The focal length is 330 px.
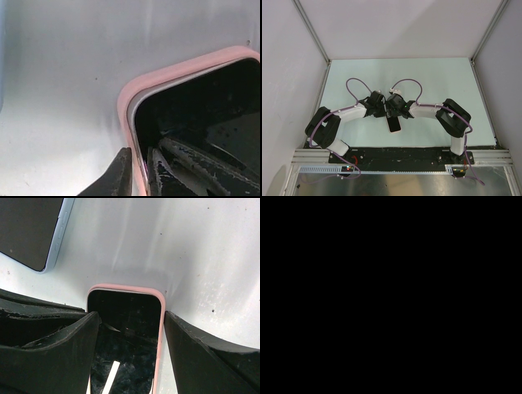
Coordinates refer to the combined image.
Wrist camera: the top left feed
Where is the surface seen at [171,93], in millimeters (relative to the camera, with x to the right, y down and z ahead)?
(19, -2, 149)

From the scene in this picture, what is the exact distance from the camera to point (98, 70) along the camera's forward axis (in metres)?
0.145

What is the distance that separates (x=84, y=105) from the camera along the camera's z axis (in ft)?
0.487

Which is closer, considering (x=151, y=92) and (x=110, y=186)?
(x=110, y=186)

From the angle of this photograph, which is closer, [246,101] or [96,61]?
[96,61]

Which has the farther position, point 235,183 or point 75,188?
point 75,188

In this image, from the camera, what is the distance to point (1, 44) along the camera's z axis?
0.420 feet

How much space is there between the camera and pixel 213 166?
0.384ft

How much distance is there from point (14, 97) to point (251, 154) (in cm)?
12.7

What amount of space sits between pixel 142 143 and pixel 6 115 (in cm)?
6.1

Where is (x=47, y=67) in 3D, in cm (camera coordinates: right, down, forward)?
(-3.4, -1.2, 13.7)

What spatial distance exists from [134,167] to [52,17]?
0.080 m

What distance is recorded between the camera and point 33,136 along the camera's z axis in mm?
145

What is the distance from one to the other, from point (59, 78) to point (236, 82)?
8.4 centimetres

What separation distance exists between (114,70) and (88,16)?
1.02 inches

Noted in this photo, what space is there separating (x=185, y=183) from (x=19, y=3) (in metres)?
0.095

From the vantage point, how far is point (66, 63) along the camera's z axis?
0.456 ft

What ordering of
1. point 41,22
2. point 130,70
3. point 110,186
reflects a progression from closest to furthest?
point 110,186 < point 41,22 < point 130,70

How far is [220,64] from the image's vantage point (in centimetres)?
15.4

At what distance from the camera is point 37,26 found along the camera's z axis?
0.427 ft

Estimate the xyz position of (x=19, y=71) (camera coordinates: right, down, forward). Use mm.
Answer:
(-44, -10, 134)

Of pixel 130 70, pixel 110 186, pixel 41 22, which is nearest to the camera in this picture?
pixel 110 186

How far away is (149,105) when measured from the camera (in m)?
0.147
